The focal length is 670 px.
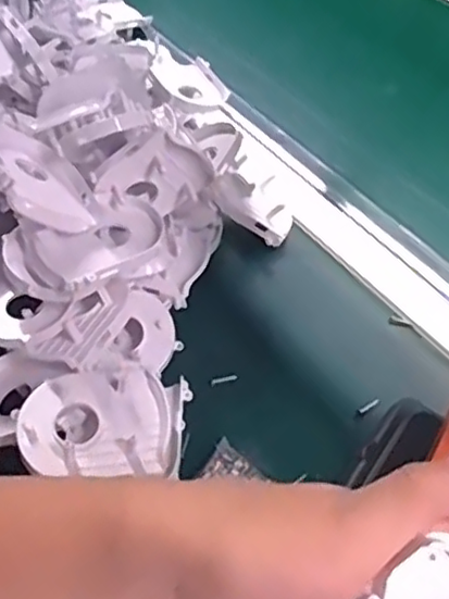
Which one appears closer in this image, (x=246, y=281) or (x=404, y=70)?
(x=246, y=281)

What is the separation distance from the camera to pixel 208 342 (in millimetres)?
471

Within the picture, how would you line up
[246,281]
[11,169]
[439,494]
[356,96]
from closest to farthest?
[439,494] → [11,169] → [246,281] → [356,96]

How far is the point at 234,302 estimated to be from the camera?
20.48 inches

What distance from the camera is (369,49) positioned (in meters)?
1.327

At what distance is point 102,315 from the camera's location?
1.393 ft

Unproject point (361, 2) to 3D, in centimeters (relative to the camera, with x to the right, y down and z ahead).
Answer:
(26.3, -57.1, 125.4)

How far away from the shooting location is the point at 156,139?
412 millimetres

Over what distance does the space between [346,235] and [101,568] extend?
1.300 feet

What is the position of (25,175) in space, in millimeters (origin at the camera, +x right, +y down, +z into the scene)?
(-122, -76, 403)

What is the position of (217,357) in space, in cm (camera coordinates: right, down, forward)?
(-0.5, 3.9, 46.9)

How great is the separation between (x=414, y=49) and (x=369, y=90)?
12.0cm

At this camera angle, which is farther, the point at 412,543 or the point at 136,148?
the point at 136,148

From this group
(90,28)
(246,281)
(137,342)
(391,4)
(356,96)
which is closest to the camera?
(137,342)

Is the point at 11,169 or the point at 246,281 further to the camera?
the point at 246,281

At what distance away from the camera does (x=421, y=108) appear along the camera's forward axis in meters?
1.391

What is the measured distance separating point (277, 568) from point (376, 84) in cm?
132.1

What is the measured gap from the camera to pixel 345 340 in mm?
543

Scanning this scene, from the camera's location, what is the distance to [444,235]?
1.408 metres

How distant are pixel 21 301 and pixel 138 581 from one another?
0.243 metres

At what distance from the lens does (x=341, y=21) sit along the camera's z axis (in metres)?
1.271

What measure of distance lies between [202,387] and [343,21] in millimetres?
1045

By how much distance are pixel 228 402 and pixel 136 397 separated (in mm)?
86
